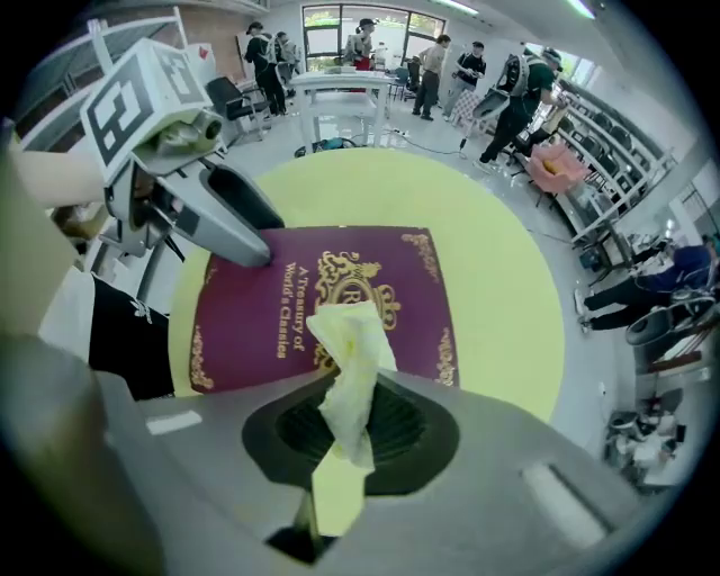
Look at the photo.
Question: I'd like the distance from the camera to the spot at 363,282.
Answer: 138 mm

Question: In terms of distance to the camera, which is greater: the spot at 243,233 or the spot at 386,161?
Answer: the spot at 386,161

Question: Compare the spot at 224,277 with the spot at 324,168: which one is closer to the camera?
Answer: the spot at 224,277

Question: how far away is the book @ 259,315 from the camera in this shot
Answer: 123 mm

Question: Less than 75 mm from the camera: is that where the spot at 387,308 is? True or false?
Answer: false

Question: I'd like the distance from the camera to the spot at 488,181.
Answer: 1470 mm

